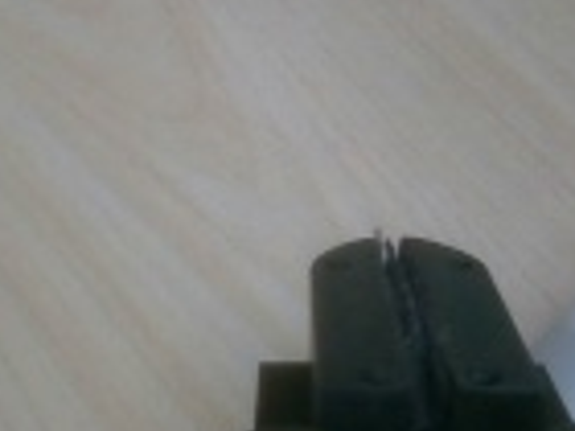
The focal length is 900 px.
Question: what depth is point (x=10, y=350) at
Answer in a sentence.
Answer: The distance from the camera to point (x=10, y=350) is 5.4 inches.

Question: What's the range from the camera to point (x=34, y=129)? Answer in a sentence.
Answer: The range from the camera to point (x=34, y=129) is 6.1 inches.

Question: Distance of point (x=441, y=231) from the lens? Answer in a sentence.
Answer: The distance from the camera to point (x=441, y=231) is 5.5 inches.

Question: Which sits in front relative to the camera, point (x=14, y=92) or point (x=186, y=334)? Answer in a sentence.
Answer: In the depth comparison of point (x=14, y=92) and point (x=186, y=334), the closer one is point (x=186, y=334).

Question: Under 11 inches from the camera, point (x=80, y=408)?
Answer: Yes

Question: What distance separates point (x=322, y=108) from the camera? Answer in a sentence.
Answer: The distance from the camera to point (x=322, y=108) is 5.9 inches.

